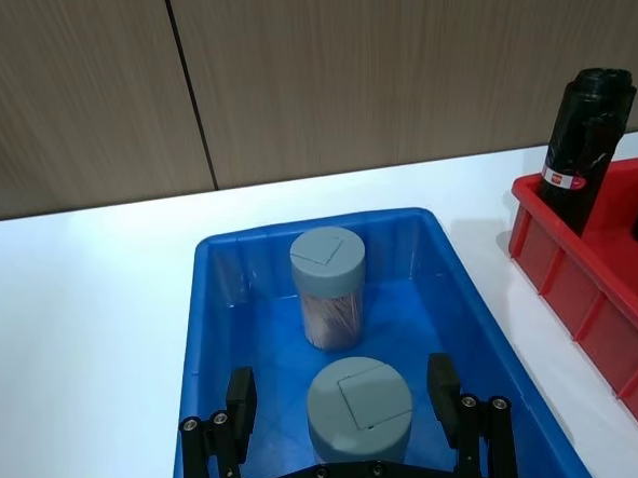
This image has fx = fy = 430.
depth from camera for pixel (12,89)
approx. 389 mm
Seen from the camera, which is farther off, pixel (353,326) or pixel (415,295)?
pixel (415,295)
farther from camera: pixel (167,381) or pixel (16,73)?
pixel (16,73)
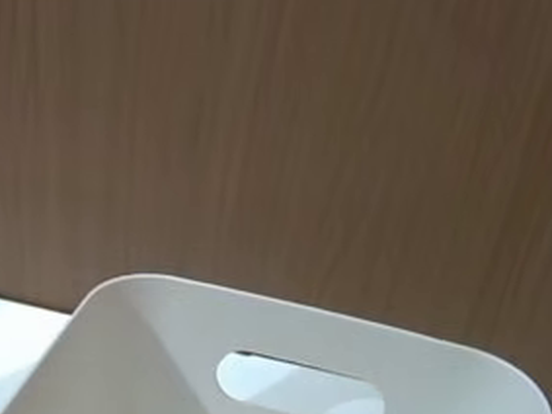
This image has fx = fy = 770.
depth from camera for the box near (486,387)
approx. 327 mm
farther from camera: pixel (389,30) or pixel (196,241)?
pixel (196,241)
